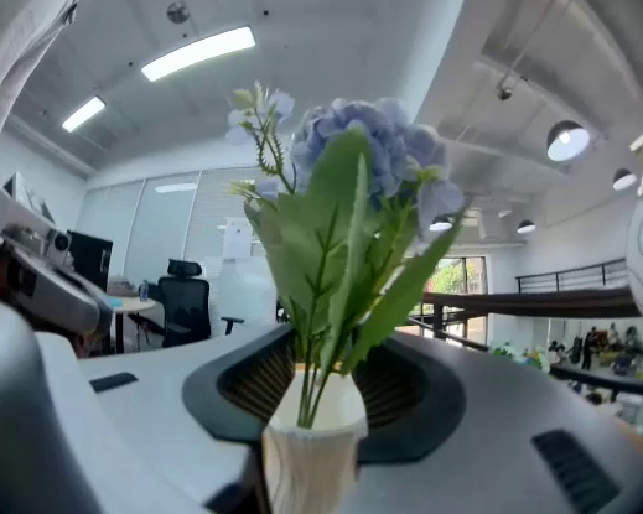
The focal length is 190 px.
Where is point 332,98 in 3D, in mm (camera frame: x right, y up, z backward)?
(152, 2102, -1966)

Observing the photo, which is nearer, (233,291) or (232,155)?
(233,291)

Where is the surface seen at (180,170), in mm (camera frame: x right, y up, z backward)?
(-1860, 1094, -1925)

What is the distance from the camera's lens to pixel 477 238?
405.9cm

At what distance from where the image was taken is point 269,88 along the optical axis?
1794 mm

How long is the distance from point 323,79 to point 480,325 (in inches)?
255.40

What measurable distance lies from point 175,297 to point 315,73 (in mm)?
2792

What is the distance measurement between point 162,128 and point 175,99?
0.708 m

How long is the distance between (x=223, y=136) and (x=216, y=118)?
0.486 m

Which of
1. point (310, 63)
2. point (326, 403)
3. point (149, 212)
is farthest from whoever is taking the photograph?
point (149, 212)

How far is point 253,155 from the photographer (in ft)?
6.212

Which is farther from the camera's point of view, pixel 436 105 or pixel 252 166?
pixel 252 166

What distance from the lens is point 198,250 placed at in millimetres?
1755

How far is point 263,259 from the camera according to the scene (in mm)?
1731

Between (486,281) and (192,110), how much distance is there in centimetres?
778.5

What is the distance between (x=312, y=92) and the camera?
1.879 m

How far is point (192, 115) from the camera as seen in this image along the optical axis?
6.631 feet

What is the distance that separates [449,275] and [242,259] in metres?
5.323

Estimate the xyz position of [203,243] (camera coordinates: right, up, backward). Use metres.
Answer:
(-1.237, 0.123, -1.764)

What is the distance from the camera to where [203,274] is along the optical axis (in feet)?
5.633

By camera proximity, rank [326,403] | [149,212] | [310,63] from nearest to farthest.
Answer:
[326,403], [310,63], [149,212]

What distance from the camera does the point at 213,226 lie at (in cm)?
179.0
